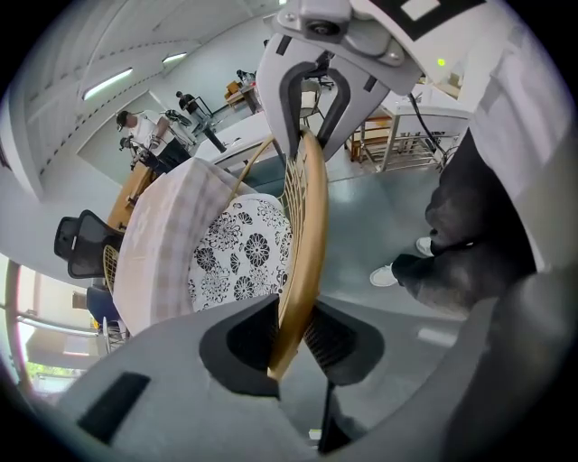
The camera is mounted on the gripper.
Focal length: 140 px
Seen from the camera, point 176,302 lies at a depth of 10.8in.
Relative to the camera, point 247,180 sits at a depth of 42.1in.
Point 383,215 sits 29.9in from the camera.
Measured from the camera, point 361,122 is 3.5in away.
Along the camera's viewing axis, point 171,215 is 12.0in out.
The distance between the camera and point 384,198 comes out to 31.3in.
The camera is separated from point 315,142 by 4.2in.
